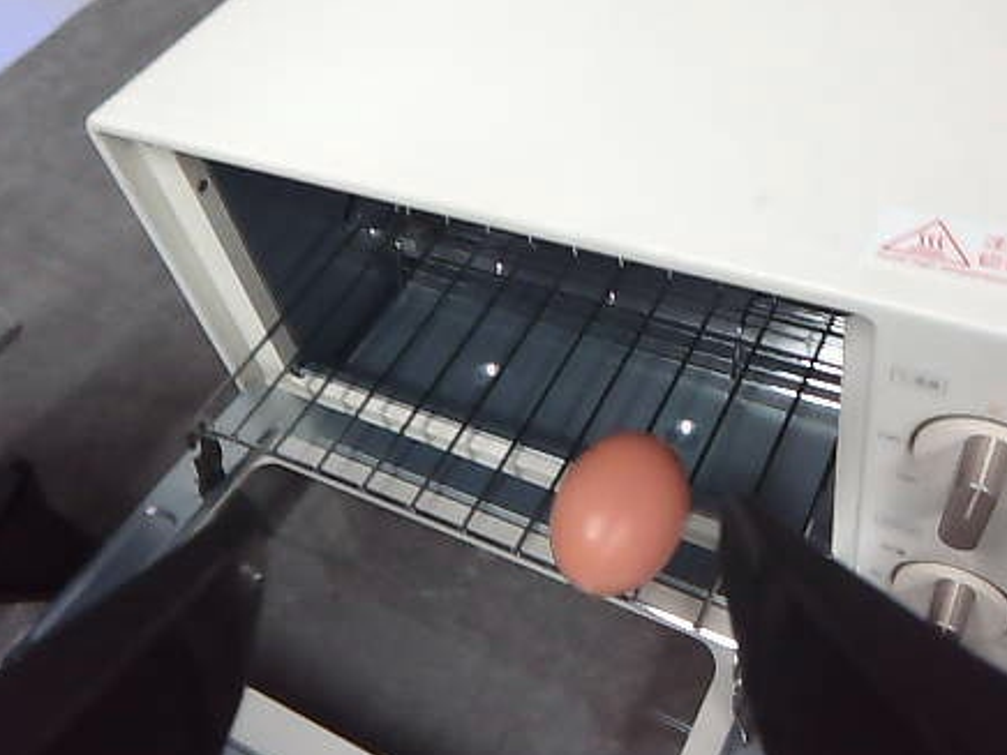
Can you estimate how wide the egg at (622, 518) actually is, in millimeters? Around 46 millimeters
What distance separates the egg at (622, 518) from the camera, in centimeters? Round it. Around 34 centimeters
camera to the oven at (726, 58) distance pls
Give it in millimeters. Around 345 millimeters
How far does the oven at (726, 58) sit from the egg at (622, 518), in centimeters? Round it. Around 15 centimeters
